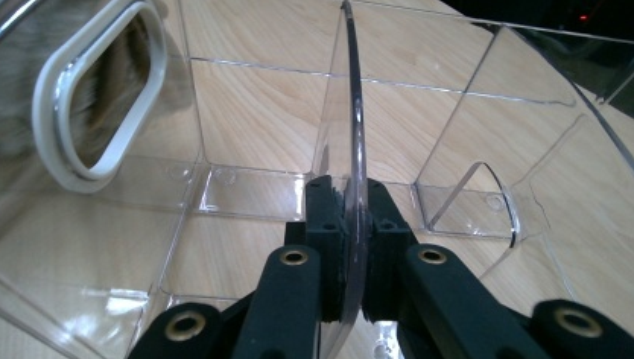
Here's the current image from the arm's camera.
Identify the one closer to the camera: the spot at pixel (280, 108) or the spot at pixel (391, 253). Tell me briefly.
the spot at pixel (391, 253)
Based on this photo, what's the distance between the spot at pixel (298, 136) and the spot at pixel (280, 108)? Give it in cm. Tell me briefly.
About 3.8 cm apart.
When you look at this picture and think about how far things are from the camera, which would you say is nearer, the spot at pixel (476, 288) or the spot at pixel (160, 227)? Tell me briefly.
The spot at pixel (476, 288) is closest.
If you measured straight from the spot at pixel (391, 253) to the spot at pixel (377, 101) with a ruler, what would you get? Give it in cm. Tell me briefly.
Looks like 26.9 cm.
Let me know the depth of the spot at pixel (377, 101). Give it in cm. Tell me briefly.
32.4 cm or so.
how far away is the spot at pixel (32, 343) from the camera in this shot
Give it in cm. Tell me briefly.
Its depth is about 15.4 cm.
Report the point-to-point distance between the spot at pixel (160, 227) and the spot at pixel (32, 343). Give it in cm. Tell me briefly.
Close to 7.9 cm.
